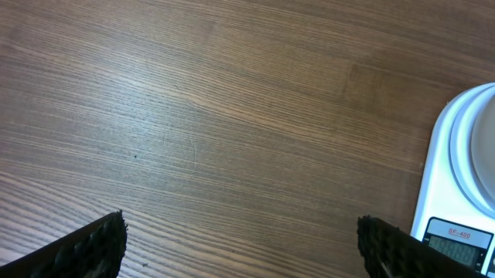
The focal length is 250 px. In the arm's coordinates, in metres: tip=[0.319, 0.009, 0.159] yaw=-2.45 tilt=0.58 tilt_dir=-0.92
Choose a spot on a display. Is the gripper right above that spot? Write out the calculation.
Display: at (461, 252)
Spot straight below the gripper: (242, 191)
Offset right in the image ≈ 0.221 m
Offset up in the image ≈ -0.058 m
Image right, in the arm's axes = (cos(yaw), sin(yaw)) = (cos(-2.45), sin(-2.45)) = (-0.770, -0.638)
Image up, in the arm's axes = (-sin(yaw), cos(yaw)) = (0.638, -0.770)
Move = offset right * image right + offset up * image up = 0.221 * (-0.770, -0.638) + (-0.058) * (0.638, -0.770) = (-0.207, -0.096) m
Goal = tip + move = (0.319, 0.009) + (-0.207, -0.096) = (0.112, -0.087) m
Length of the move = sqrt((-0.207)^2 + (-0.096)^2) = 0.228 m
Lined up (within 0.02 m)? 0.228 >= 0.02, so no
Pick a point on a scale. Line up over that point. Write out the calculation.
Scale: at (454, 216)
Spot straight below the gripper: (242, 191)
Offset right in the image ≈ 0.212 m
Offset up in the image ≈ -0.023 m
Image right, in the arm's axes = (cos(yaw), sin(yaw)) = (cos(-2.45), sin(-2.45)) = (-0.770, -0.638)
Image up, in the arm's axes = (-sin(yaw), cos(yaw)) = (0.638, -0.770)
Move = offset right * image right + offset up * image up = 0.212 * (-0.770, -0.638) + (-0.023) * (0.638, -0.770) = (-0.178, -0.118) m
Goal = tip + move = (0.319, 0.009) + (-0.178, -0.118) = (0.141, -0.109) m
Length of the move = sqrt((-0.178)^2 + (-0.118)^2) = 0.214 m
Already lined up (within 0.02 m)? 0.214 >= 0.02, so no
